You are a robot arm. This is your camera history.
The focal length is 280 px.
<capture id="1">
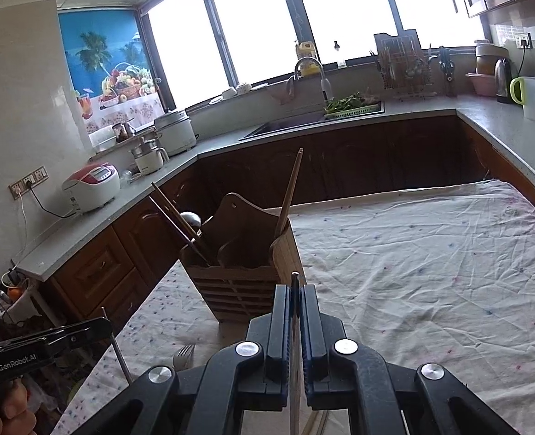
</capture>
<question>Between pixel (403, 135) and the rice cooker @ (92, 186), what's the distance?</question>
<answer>58.9 inches.</answer>
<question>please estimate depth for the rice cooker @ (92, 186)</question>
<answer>46.8 inches.</answer>
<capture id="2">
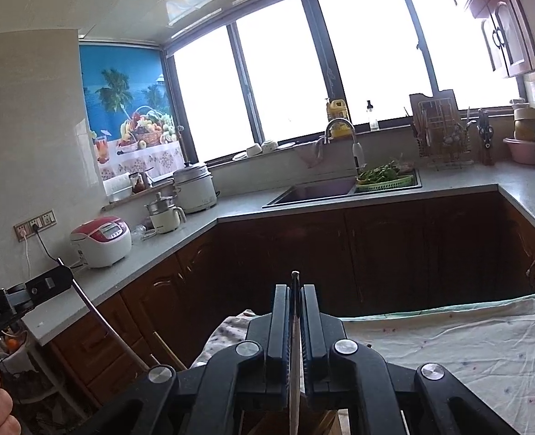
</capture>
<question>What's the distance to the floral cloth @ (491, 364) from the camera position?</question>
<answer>11.7 inches.</answer>
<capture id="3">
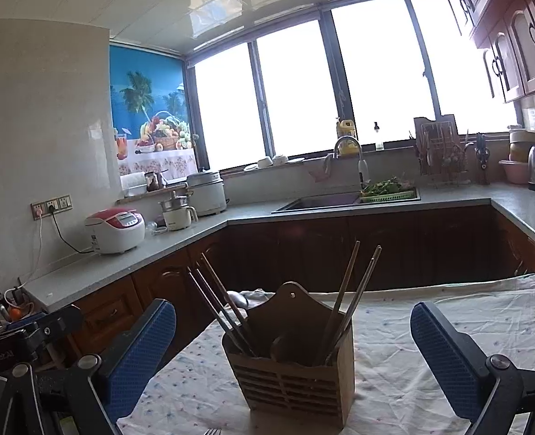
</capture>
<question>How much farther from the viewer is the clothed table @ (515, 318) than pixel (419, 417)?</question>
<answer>3.5 inches.</answer>
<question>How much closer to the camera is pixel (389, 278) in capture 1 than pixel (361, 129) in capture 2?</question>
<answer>49.6 inches.</answer>
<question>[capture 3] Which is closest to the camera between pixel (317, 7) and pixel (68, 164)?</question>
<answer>Pixel (68, 164).</answer>
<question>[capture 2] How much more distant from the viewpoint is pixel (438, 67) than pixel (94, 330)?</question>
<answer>20.2 inches.</answer>
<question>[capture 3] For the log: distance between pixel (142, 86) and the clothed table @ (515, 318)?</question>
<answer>96.8 inches.</answer>
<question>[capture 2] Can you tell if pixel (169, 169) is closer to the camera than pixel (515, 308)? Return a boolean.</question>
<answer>False</answer>
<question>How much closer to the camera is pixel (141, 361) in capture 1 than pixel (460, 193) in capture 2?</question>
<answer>22.7 inches.</answer>
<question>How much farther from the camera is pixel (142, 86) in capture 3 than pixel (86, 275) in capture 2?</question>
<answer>29.4 inches.</answer>
